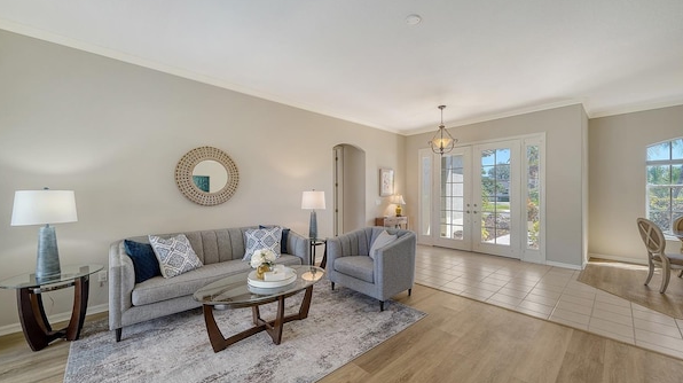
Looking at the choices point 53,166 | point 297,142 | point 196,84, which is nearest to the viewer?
point 53,166

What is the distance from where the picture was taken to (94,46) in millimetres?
2894

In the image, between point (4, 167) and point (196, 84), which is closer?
point (4, 167)

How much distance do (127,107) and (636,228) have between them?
8.14 m

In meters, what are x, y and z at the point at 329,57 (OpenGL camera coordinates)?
(-0.14, 1.53, -3.11)

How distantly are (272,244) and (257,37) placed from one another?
2418mm

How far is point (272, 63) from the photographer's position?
3255 mm

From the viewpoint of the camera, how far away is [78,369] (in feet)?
6.73

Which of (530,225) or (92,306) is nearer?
(92,306)

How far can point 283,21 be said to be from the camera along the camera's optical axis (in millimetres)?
2439

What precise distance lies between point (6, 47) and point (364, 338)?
169 inches

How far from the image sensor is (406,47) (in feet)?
9.40

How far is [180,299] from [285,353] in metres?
1.23

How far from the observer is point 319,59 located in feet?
10.3

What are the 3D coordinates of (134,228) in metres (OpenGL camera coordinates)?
(-2.38, -0.43, -3.15)

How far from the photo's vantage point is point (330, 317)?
9.43ft

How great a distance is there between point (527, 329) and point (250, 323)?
8.88ft

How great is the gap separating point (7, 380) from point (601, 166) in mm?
8266

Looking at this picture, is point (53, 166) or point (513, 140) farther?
point (513, 140)

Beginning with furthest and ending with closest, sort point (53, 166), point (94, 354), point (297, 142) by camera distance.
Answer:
point (297, 142) > point (53, 166) > point (94, 354)

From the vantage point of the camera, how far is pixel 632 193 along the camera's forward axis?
4.91m

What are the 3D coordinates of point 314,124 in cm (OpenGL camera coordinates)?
(-49, 122, -492)

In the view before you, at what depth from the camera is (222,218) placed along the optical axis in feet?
12.5
